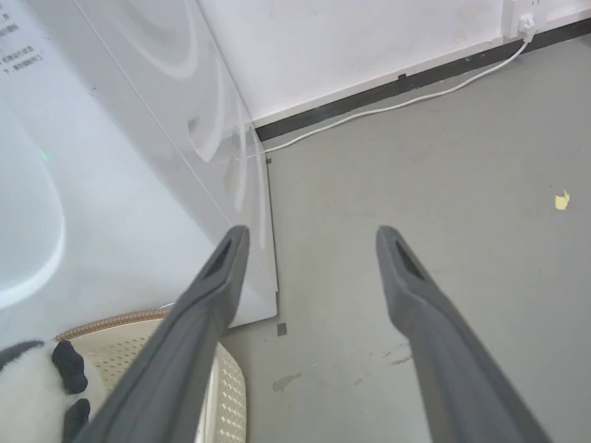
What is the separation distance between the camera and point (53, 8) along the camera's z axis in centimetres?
20.6

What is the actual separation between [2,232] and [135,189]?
0.180 m

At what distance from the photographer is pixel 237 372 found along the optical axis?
0.439m

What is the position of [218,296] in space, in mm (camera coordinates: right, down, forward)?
(-20, 19, 83)

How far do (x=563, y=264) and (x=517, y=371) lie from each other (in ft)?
0.591

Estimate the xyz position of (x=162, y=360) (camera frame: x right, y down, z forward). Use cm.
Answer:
(-2.7, 2.8, 6.5)

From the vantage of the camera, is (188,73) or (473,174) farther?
(473,174)

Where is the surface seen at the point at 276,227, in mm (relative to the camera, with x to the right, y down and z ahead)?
(-41, 12, 676)

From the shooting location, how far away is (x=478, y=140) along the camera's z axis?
0.651 metres

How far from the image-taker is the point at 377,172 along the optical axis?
0.684 metres

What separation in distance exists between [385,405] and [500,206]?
38.1cm

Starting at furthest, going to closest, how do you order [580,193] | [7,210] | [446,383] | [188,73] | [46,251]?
[580,193] → [188,73] → [46,251] → [7,210] → [446,383]

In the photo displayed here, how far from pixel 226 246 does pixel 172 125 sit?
283 millimetres

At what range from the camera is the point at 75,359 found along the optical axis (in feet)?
1.006

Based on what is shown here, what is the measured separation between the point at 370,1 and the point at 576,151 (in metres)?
0.503

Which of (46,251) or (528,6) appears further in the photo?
(528,6)

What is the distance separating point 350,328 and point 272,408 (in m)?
0.156

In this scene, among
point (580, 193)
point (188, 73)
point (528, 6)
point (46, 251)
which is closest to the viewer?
point (46, 251)

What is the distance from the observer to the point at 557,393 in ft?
1.186

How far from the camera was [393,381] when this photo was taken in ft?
1.400

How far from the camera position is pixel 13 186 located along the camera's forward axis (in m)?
0.299

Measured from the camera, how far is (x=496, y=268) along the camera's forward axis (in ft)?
1.576

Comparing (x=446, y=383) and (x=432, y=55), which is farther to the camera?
(x=432, y=55)
